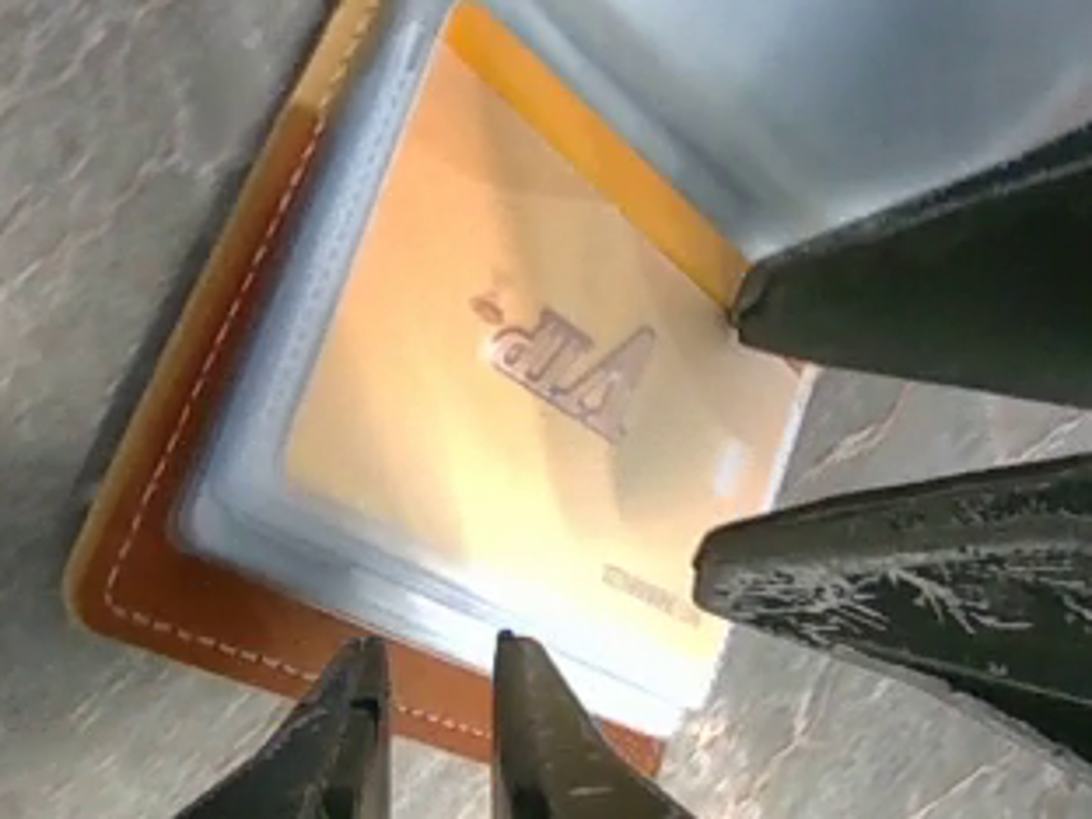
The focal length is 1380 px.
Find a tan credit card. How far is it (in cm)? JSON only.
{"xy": [540, 407], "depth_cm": 16.3}
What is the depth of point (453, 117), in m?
0.149
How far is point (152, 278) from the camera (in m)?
0.139
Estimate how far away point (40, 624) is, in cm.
14.1
